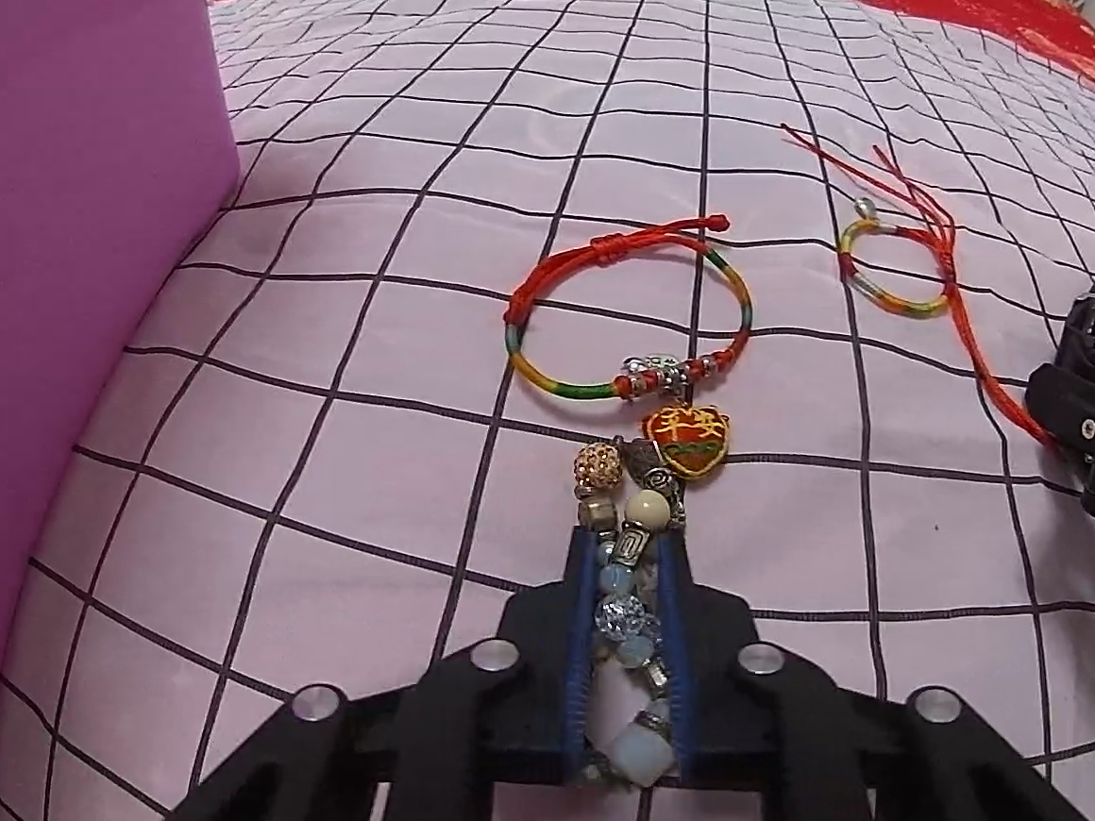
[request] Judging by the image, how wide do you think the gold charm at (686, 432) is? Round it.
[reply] 2 centimetres.
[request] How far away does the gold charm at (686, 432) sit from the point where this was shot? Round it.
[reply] 13 centimetres.
